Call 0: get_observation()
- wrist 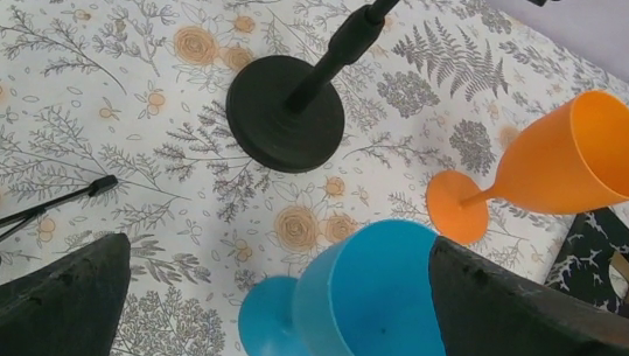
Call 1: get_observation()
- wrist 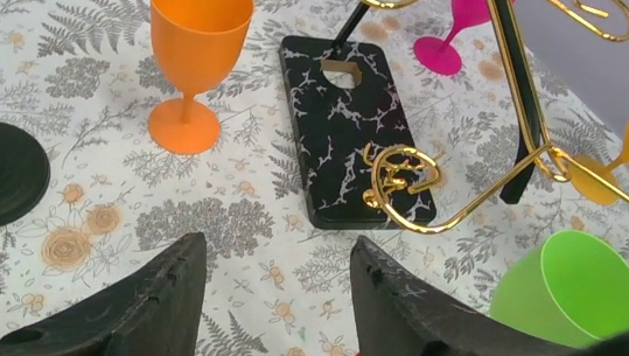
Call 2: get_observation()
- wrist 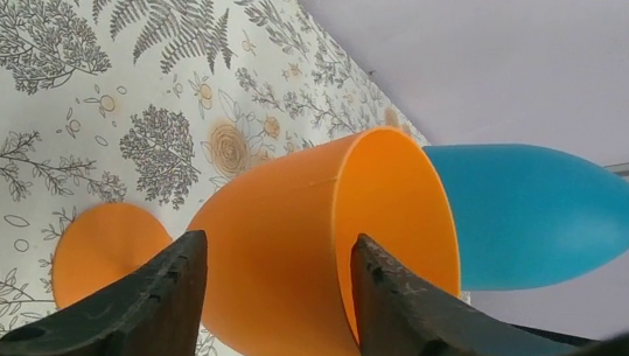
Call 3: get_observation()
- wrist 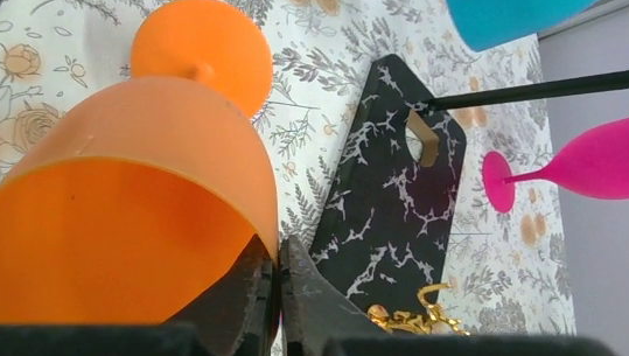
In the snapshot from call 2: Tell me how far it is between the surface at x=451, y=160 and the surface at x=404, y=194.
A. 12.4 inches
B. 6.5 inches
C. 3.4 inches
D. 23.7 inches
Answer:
C
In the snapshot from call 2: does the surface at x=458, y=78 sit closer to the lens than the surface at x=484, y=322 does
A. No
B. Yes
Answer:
A
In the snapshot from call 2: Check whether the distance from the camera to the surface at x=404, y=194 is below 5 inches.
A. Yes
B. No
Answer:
B
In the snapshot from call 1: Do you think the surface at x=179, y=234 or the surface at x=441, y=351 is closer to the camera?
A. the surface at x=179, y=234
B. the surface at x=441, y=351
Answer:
B
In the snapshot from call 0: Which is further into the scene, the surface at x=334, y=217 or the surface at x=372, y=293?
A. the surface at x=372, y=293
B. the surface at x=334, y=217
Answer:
B
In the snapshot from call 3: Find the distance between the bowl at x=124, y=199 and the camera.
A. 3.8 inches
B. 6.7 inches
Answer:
B
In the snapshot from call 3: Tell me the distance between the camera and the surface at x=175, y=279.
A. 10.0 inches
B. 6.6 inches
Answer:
B
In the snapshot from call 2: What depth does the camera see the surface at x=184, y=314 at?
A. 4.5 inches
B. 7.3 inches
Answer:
A
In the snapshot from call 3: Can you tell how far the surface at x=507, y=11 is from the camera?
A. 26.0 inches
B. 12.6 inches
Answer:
B
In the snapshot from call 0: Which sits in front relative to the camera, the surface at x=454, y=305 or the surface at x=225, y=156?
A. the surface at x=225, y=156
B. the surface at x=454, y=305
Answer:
B
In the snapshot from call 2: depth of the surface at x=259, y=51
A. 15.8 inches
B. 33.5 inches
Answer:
A
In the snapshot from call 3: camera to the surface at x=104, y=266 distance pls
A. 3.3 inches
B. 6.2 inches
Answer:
B
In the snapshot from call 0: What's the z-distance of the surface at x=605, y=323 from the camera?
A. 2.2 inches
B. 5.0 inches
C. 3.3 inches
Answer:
C
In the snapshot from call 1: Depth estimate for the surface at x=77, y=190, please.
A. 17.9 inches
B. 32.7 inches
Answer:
A
